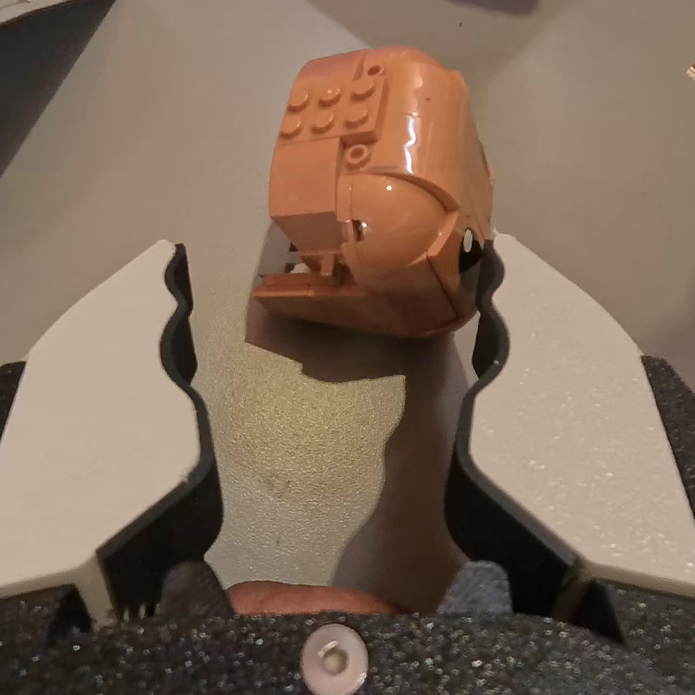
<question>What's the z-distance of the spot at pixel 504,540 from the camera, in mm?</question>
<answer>73 mm.</answer>
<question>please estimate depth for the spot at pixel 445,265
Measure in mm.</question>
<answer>Maybe 121 mm.</answer>
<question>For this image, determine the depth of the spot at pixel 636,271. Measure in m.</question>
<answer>It's about 0.190 m away.</answer>
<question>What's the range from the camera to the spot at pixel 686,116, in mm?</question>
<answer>Approximately 217 mm.</answer>
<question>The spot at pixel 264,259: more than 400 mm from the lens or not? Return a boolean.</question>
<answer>false</answer>
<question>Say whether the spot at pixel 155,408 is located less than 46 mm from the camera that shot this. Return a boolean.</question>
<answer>false</answer>
